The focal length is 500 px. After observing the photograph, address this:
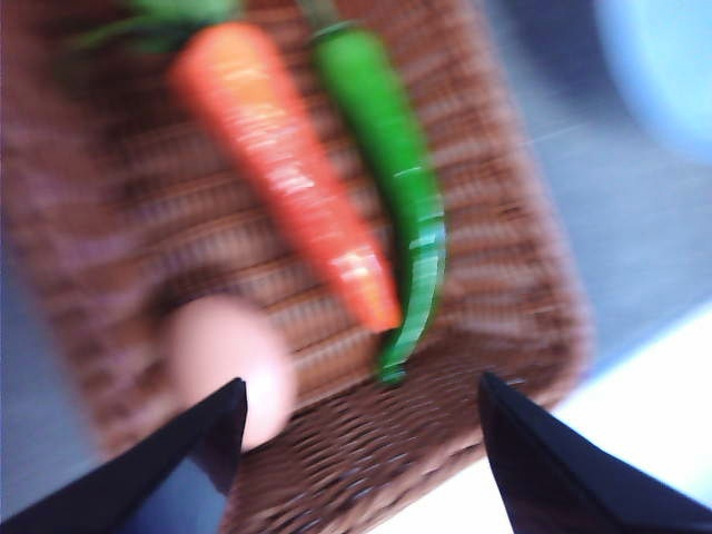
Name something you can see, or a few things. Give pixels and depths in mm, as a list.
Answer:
- small brownish-pink egg (229, 362): 187 mm

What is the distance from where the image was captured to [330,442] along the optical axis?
21.5 cm

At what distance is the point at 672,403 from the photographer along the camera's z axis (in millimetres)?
339

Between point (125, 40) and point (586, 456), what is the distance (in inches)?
8.43

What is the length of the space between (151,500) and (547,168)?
0.951 feet

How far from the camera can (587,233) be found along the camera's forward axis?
32.0 cm

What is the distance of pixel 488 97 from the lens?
0.737ft

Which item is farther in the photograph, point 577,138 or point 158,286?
point 577,138

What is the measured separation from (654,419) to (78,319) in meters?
0.336

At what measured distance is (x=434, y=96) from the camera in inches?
9.37

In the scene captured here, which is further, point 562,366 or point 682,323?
point 682,323

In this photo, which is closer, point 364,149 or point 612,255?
point 364,149

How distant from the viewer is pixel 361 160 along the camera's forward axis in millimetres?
250

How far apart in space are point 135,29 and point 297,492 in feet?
0.604

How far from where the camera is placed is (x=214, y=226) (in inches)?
8.83

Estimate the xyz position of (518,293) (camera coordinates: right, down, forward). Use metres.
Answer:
(0.072, 0.013, 0.245)

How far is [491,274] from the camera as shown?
252mm

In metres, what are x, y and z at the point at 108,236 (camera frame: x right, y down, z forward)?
(-0.101, -0.011, 0.195)
